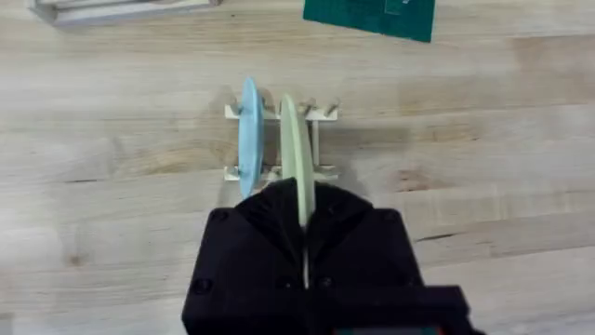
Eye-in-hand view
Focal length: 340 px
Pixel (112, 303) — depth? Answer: 36.3 cm.
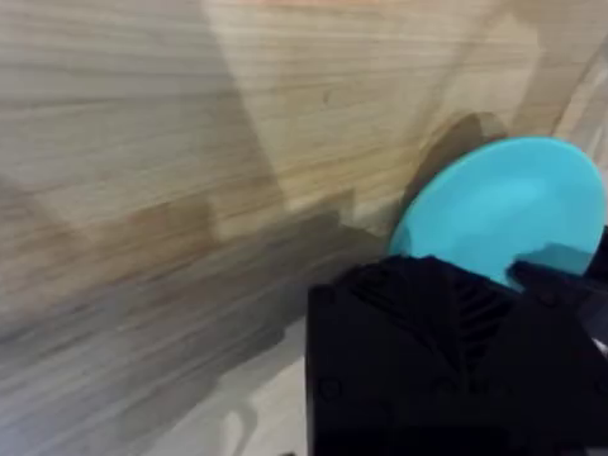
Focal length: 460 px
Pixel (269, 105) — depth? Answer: 13.1 cm.
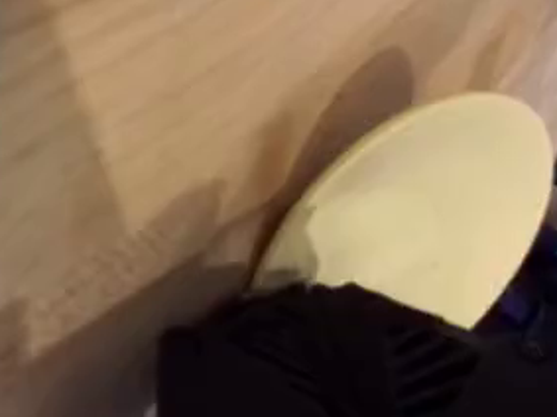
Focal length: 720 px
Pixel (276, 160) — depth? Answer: 17.9 cm.
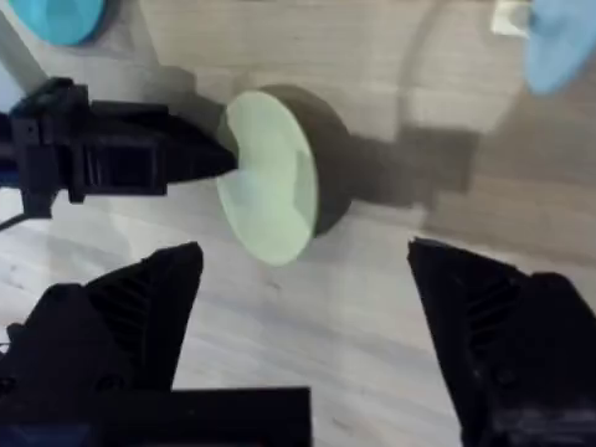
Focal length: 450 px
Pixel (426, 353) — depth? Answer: 33.4 cm.
